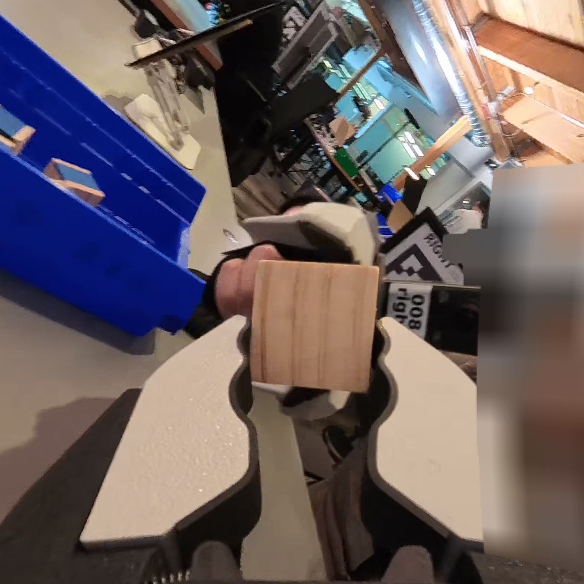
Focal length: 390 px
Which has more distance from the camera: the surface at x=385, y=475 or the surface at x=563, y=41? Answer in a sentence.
The surface at x=563, y=41 is the farther one.
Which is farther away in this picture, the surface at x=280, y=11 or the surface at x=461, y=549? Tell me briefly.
the surface at x=280, y=11
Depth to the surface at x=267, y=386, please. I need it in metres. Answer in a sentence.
I'd estimate 0.213 meters.
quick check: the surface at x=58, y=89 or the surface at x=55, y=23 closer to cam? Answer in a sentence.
That would be the surface at x=58, y=89.
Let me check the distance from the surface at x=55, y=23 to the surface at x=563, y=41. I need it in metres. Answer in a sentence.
My estimate is 5.673 meters.
